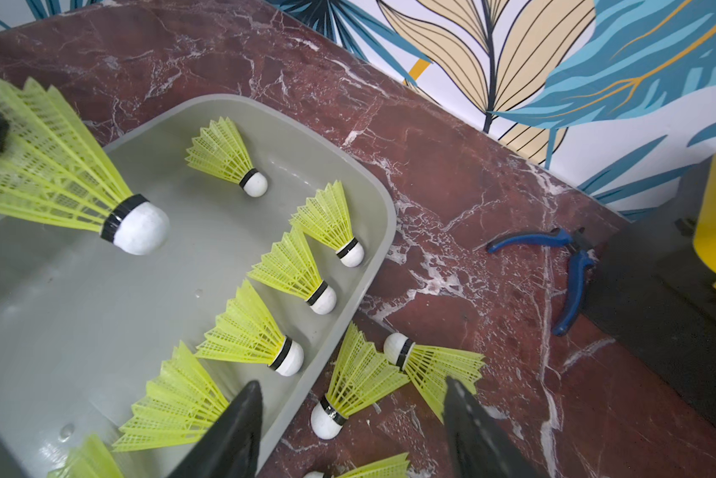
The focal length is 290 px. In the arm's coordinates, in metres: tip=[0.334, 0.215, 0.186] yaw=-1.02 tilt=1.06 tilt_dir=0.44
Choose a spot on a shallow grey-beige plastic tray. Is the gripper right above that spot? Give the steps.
Shallow grey-beige plastic tray: pixel (72, 318)
Going straight down, the gripper lands at: (317, 416)
Offset right in the image ~ -0.210 m
Offset up in the image ~ 0.063 m
Image right, in the arm's axes = (cos(yaw), sin(yaw)) = (cos(-1.02), sin(-1.02)) = (0.523, -0.852)
Image up, in the arm's axes = (-sin(yaw), cos(yaw)) = (0.852, 0.523)
Move = offset right * image right + offset up * image up = -0.210 * (0.523, -0.852) + 0.063 * (0.852, 0.523) = (-0.056, 0.212) m
Goal = tip + move = (0.334, 0.215) + (-0.056, 0.212) = (0.278, 0.427) m
Length of the move = sqrt((-0.056)**2 + 0.212**2) = 0.219 m
Lined up (within 0.02 m)? 0.219 >= 0.02, so no
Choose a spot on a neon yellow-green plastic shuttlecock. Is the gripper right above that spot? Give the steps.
Neon yellow-green plastic shuttlecock: pixel (182, 405)
Going straight down, the gripper lands at: (317, 416)
Offset right in the image ~ -0.092 m
Offset up in the image ~ 0.004 m
Image right, in the arm's axes = (cos(yaw), sin(yaw)) = (cos(-1.02), sin(-1.02)) = (0.523, -0.852)
Image up, in the arm's axes = (-sin(yaw), cos(yaw)) = (0.852, 0.523)
Move = offset right * image right + offset up * image up = -0.092 * (0.523, -0.852) + 0.004 * (0.852, 0.523) = (-0.045, 0.080) m
Goal = tip + move = (0.334, 0.215) + (-0.045, 0.080) = (0.289, 0.295) m
Length of the move = sqrt((-0.045)**2 + 0.080**2) = 0.092 m
Lined up (within 0.02 m)? 0.092 >= 0.02, so no
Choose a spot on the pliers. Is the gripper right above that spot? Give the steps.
Pliers: pixel (558, 237)
Going straight down, the gripper lands at: (317, 416)
Offset right in the image ~ 0.280 m
Offset up in the image ~ 0.177 m
Image right, in the arm's axes = (cos(yaw), sin(yaw)) = (cos(-1.02), sin(-1.02)) = (0.523, -0.852)
Image up, in the arm's axes = (-sin(yaw), cos(yaw)) = (0.852, 0.523)
Move = offset right * image right + offset up * image up = 0.280 * (0.523, -0.852) + 0.177 * (0.852, 0.523) = (0.297, -0.146) m
Goal = tip + move = (0.334, 0.215) + (0.297, -0.146) = (0.631, 0.069) m
Length of the move = sqrt(0.297**2 + (-0.146)**2) = 0.331 m
Lined up (within 0.02 m)? 0.331 >= 0.02, so no
